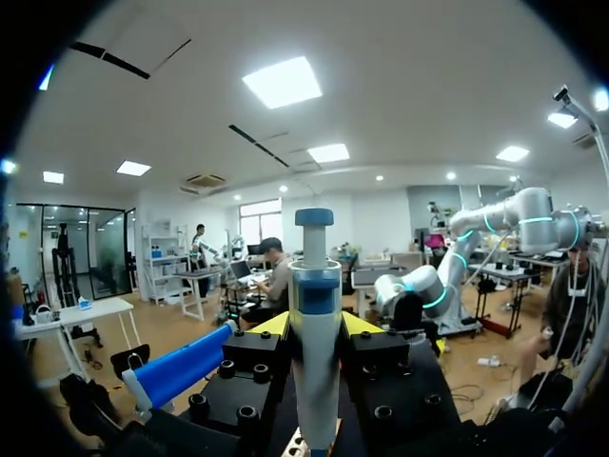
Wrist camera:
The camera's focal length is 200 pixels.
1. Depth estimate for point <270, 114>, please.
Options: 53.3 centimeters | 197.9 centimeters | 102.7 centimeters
197.9 centimeters
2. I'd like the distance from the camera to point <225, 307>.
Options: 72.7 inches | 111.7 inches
111.7 inches
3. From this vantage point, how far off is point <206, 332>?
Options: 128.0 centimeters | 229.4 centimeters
229.4 centimeters
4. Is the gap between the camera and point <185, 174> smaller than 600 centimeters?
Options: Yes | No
Yes
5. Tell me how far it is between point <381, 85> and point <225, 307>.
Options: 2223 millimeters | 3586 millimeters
3586 millimeters
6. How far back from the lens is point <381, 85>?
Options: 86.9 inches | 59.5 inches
59.5 inches
